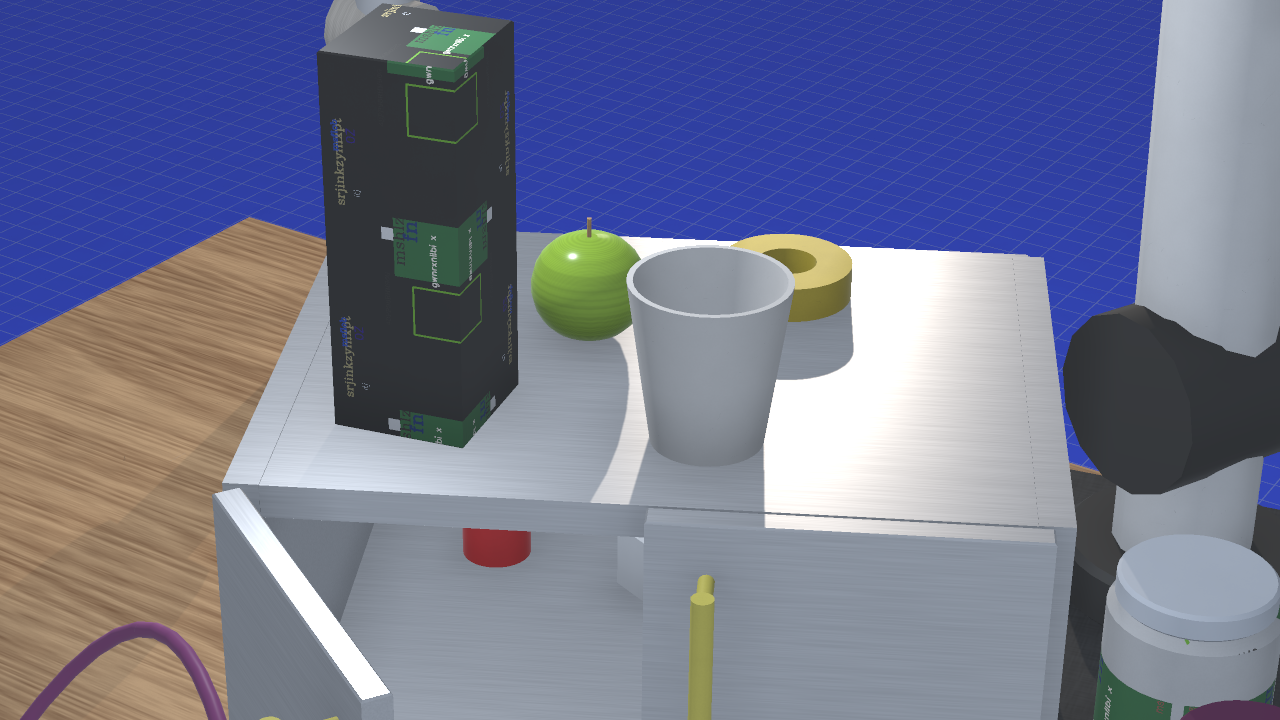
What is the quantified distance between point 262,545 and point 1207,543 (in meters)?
0.493

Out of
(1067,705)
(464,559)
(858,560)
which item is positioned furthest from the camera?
(464,559)

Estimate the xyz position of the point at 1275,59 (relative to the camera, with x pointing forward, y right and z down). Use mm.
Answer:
(1316, 322, -152)

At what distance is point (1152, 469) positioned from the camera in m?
1.405

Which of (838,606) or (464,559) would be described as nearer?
(838,606)

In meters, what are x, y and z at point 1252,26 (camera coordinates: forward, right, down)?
(1.306, 0.309, -0.168)

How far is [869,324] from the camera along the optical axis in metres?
1.359

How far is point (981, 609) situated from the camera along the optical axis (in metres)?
1.184

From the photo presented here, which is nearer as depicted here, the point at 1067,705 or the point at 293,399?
the point at 293,399

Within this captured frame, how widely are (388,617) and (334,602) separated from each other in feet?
0.124

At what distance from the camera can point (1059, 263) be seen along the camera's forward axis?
393.7cm

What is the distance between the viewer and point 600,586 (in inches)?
57.63

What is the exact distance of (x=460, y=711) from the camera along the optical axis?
53.32 inches

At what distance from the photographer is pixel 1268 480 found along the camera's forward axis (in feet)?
11.011

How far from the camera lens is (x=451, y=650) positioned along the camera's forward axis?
4.609ft

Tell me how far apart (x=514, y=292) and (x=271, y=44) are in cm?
356.7

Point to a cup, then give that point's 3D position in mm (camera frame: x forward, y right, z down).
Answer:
[709, 355], at (1187, 32, -2)

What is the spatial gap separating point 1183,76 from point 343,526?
0.510 m
